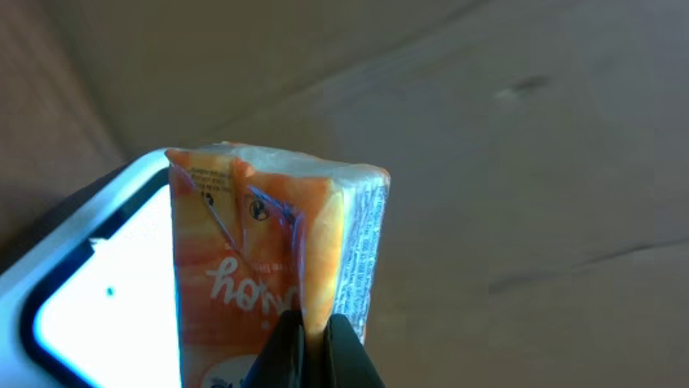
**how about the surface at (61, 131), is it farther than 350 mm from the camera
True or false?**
False

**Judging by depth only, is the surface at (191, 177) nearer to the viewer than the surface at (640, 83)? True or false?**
True

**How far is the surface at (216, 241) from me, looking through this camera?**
97 mm

